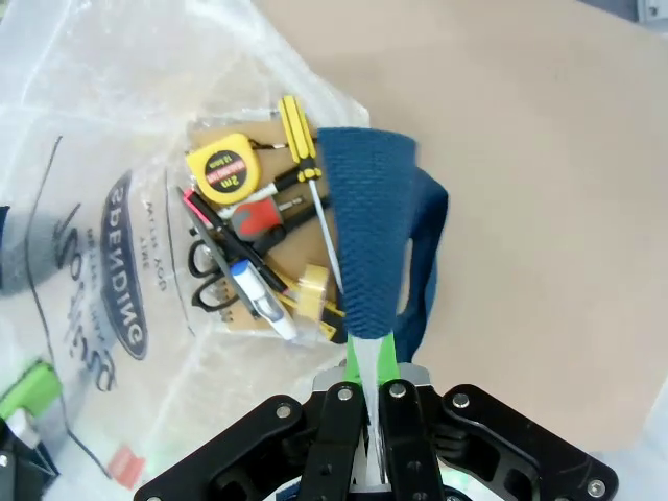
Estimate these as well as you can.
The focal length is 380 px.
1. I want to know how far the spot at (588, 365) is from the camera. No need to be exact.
It's about 407 mm away.
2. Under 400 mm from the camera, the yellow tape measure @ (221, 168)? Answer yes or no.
Yes
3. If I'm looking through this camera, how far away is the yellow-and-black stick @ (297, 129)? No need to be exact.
That's 306 mm.
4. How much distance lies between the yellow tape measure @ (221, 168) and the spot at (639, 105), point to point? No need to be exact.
Around 455 mm, point to point.
